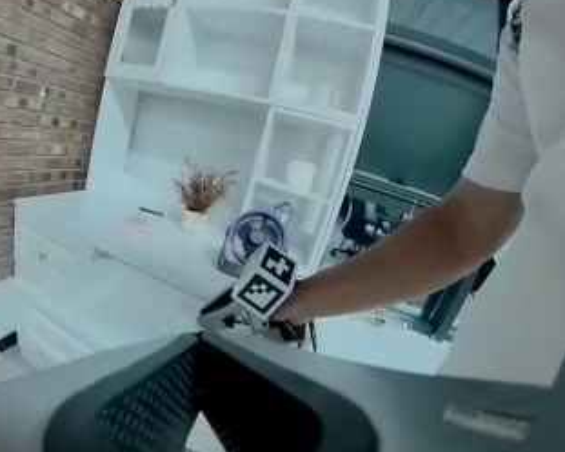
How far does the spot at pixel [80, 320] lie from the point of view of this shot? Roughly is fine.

0.39 meters

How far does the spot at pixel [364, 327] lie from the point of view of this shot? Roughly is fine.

1.54 meters

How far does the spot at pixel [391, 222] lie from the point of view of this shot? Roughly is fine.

1.64 meters

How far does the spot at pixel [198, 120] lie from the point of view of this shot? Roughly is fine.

1.12 meters

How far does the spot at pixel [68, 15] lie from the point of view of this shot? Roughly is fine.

0.64 meters

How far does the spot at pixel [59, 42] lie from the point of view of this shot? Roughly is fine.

0.66 meters

